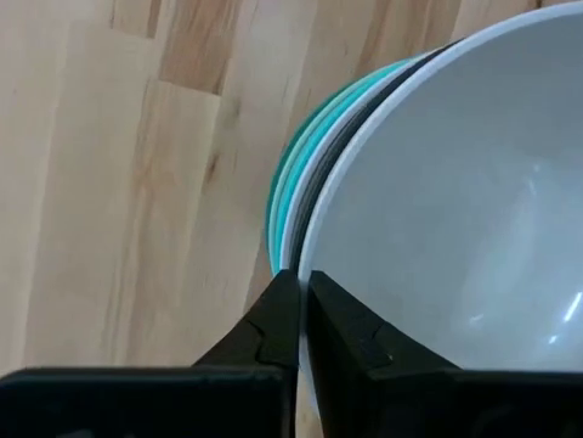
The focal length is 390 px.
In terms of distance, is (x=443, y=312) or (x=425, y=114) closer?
(x=425, y=114)

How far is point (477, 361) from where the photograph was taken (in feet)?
0.506

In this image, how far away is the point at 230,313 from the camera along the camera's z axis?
0.262m

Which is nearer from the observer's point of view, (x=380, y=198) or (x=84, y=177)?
(x=380, y=198)

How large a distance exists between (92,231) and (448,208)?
20.1cm

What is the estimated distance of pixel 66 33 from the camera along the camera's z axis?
0.693 feet

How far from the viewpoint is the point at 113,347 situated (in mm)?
252

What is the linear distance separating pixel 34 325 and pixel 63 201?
0.273 feet

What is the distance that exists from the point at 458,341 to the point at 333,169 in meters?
0.096

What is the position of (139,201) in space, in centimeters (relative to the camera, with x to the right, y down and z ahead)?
(-9.4, -1.1, 23.7)

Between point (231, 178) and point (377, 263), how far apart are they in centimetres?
13.3

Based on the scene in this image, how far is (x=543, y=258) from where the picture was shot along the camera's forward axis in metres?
0.153

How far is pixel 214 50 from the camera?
22.8 centimetres

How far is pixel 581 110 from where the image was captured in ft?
0.423

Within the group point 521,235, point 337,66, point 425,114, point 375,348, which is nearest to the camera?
point 375,348

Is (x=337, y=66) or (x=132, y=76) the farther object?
(x=337, y=66)

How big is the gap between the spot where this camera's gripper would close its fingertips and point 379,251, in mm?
37

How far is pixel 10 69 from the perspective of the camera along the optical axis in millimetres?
209

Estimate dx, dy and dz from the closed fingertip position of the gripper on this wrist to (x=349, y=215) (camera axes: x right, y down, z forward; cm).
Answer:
(1.3, -2.1, 1.6)

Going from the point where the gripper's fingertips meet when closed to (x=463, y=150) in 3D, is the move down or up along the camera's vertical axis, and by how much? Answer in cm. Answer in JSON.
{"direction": "up", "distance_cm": 4.3}

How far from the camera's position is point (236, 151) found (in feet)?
0.792

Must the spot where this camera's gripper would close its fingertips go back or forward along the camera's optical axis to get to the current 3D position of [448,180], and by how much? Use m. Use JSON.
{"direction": "forward", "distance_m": 0.029}

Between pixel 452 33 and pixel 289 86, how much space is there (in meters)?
0.109

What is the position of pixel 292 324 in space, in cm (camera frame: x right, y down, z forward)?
(0.0, 2.0, 7.4)

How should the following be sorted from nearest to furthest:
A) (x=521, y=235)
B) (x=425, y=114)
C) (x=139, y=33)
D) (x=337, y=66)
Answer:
1. (x=425, y=114)
2. (x=521, y=235)
3. (x=139, y=33)
4. (x=337, y=66)

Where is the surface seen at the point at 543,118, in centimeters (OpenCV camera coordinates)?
(8.1, -3.2, 13.1)

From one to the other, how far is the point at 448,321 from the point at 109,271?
0.196 metres
